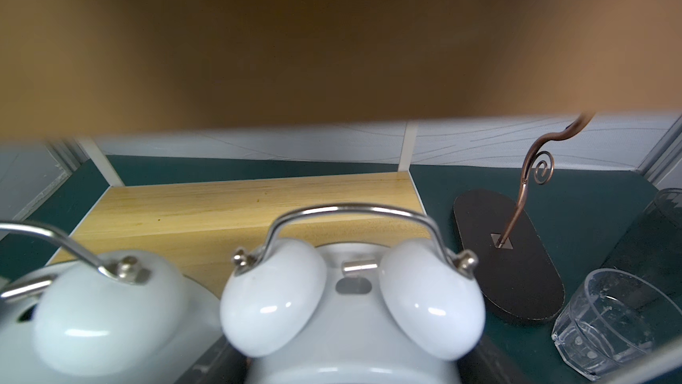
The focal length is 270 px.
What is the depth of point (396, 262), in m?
0.084
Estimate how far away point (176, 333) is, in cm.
9.1
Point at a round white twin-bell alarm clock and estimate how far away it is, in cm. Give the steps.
Location: (356, 322)
Edges: (221, 321), (484, 321)
Size in the image = 484 − 221 = 263 px
True size ≈ 7.4 cm
Depth = focal length × true size / size in the image = 270 × 7.4 / 263 = 7.6 cm
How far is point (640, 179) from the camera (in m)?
0.565
